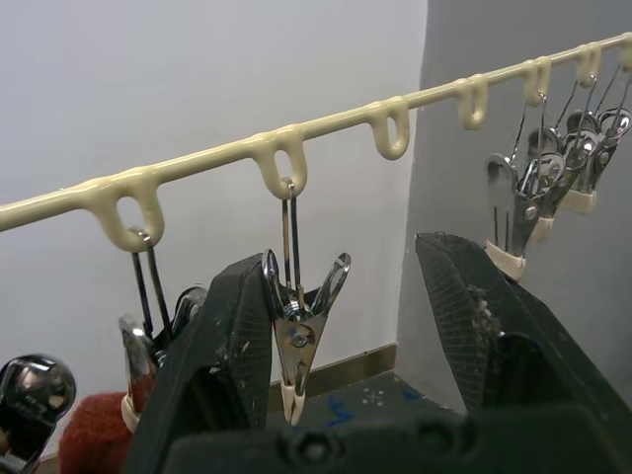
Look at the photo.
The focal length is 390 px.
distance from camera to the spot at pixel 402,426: 6 centimeters.
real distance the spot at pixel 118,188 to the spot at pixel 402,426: 9 centimeters.
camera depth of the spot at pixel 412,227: 92 centimeters.
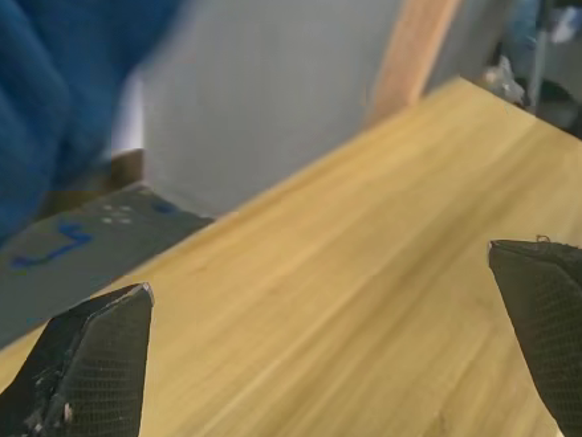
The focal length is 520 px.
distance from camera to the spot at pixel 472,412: 25 centimeters.
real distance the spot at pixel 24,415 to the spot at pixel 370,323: 24 centimeters.
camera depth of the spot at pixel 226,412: 23 centimeters.
